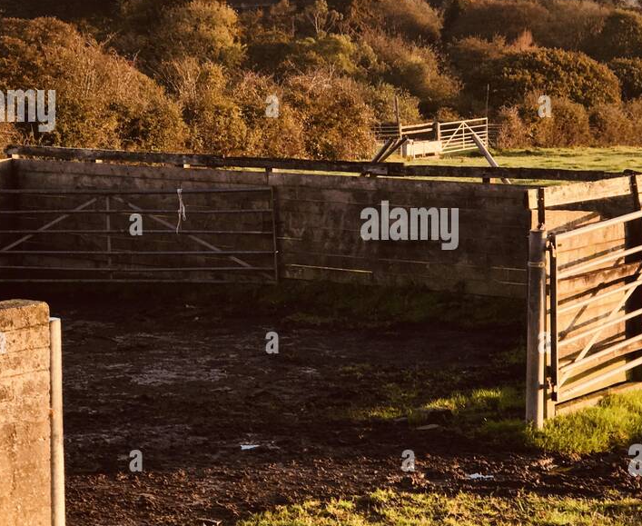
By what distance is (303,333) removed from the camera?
50.7 feet

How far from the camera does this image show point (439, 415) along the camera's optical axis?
38.0 feet

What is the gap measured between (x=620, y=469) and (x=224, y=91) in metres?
28.9

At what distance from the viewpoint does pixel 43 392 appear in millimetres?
7688

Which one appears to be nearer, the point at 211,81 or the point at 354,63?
the point at 211,81

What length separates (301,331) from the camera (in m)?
15.6

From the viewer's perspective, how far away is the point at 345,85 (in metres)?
39.8

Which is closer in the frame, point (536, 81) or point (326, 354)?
point (326, 354)

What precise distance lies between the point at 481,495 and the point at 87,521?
2919mm

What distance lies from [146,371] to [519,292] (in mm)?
4894

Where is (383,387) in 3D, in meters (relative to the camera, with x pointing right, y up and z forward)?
(0.63, -1.25, 12.62)

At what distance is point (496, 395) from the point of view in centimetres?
1193

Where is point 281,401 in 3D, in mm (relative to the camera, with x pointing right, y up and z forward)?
(-386, -1342, 12263)

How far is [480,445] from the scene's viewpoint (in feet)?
35.4

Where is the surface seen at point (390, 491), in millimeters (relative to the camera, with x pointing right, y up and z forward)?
(528, -1728, 9463)

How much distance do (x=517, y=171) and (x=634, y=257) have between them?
470 centimetres

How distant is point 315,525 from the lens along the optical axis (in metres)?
8.58

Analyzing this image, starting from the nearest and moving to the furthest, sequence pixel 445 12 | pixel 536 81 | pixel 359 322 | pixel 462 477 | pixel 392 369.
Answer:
pixel 462 477 < pixel 392 369 < pixel 359 322 < pixel 536 81 < pixel 445 12

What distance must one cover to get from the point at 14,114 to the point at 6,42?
6.84 meters

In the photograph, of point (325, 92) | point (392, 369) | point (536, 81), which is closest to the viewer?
point (392, 369)

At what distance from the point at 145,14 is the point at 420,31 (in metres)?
16.5

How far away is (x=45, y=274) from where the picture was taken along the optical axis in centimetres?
1907

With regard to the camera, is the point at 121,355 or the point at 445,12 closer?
the point at 121,355
